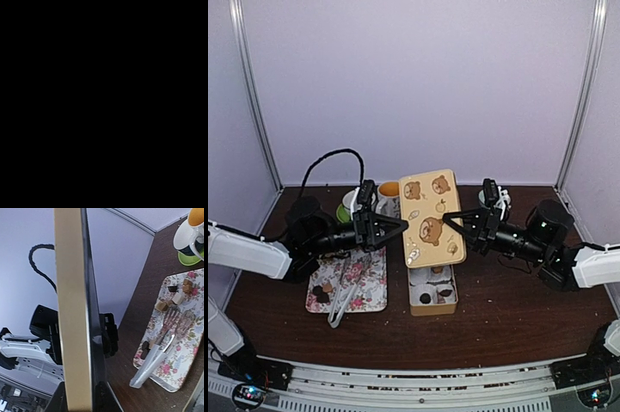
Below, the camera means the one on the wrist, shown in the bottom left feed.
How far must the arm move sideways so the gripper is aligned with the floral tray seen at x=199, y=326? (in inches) 10.2 in to the right.
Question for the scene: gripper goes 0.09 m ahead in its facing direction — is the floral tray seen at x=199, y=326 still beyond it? Yes.
